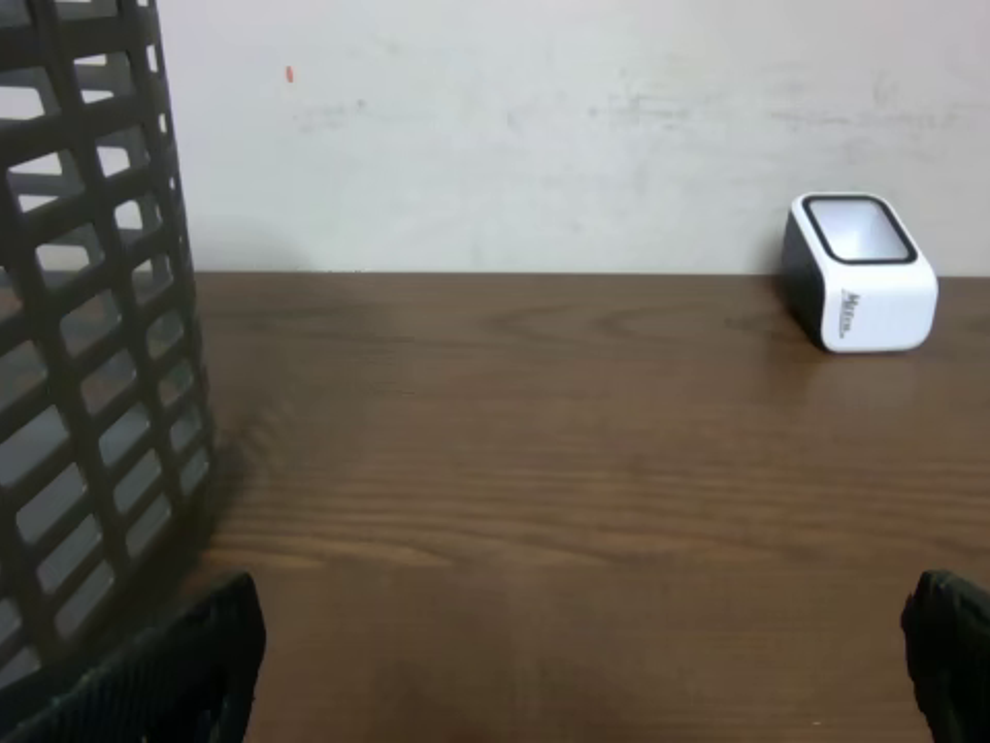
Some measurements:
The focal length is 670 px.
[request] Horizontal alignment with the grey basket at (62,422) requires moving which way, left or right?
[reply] Easy: left.
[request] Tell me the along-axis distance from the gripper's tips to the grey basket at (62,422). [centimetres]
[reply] Approx. 11.1 centimetres.
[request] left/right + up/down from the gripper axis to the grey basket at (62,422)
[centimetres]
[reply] It's 16.3 centimetres left and 3.4 centimetres down in the gripper's frame.
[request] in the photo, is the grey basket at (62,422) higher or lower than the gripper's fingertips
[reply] In the photo, the grey basket at (62,422) appears higher than the gripper's fingertips.
